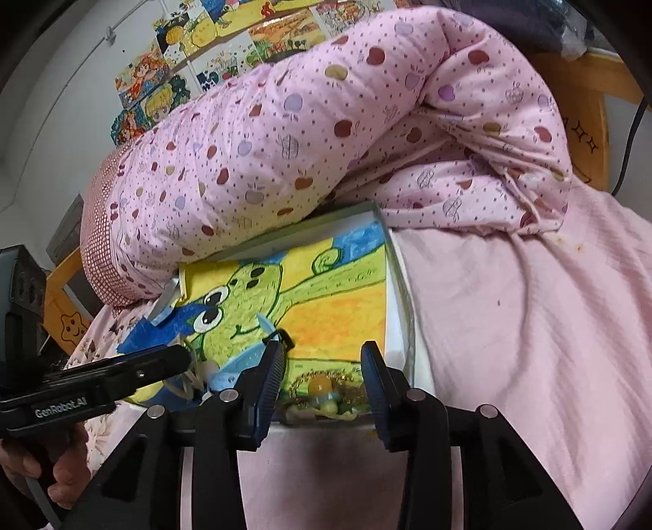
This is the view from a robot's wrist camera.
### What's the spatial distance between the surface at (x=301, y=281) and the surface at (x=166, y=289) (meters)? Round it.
~0.24 m

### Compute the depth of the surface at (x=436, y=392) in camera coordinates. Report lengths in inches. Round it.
The depth is 5 in.

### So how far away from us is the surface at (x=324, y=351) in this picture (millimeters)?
Maybe 198 mm.

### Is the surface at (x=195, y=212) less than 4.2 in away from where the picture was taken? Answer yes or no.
No

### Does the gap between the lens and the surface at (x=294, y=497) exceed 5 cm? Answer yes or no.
Yes

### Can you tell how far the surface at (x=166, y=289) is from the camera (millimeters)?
Somewhere near 353 mm.

